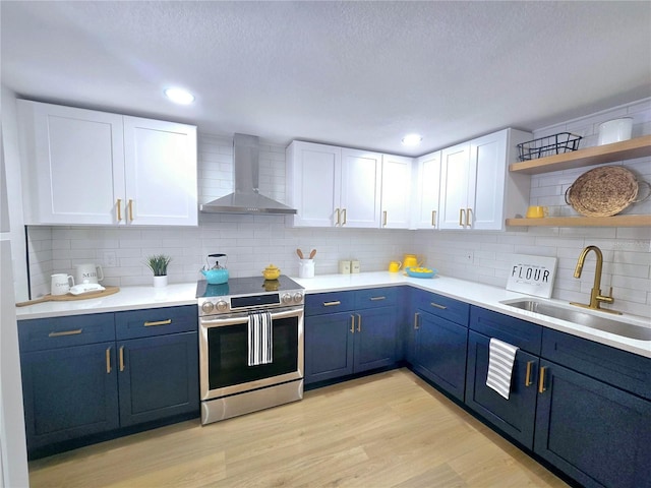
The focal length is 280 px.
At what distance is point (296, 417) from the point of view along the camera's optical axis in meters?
2.22

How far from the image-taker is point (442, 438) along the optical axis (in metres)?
2.01

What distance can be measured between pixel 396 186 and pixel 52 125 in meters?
2.96

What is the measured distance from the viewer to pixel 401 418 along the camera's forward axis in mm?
2221

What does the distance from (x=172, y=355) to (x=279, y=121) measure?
196 centimetres

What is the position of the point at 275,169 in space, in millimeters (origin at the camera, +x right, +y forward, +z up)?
(-527, 2936, 782)

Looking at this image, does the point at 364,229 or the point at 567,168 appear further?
the point at 364,229

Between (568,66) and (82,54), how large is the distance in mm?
2484

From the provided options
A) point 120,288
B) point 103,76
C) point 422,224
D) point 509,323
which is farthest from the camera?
point 422,224

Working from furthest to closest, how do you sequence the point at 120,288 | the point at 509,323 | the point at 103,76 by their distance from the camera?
the point at 120,288 > the point at 509,323 > the point at 103,76

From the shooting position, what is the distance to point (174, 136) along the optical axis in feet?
7.38

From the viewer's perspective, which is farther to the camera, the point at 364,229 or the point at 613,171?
the point at 364,229

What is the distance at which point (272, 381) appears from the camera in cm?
231

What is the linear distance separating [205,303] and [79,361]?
0.81 m

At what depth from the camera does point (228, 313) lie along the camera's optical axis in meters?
2.15

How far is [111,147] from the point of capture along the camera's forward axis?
207 cm

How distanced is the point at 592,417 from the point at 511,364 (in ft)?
1.40

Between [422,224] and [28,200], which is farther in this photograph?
[422,224]

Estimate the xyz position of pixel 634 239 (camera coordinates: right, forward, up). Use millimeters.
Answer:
(2047, 1861, 30)

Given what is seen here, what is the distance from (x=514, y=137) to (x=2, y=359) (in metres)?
3.09

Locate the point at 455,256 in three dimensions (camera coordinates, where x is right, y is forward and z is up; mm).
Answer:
(1476, 3195, -145)

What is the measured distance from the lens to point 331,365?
2.59 meters

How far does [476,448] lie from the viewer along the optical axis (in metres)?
1.92
